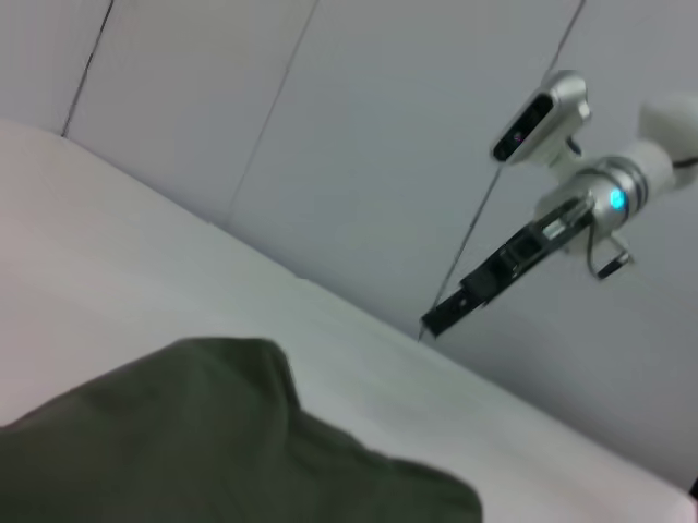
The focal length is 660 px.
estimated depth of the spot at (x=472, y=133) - 0.941 m
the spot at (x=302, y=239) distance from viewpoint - 1.057 m
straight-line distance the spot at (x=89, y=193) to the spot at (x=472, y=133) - 0.543 m
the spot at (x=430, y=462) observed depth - 0.544 m
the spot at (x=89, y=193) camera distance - 0.935 m
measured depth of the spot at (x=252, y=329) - 0.678 m
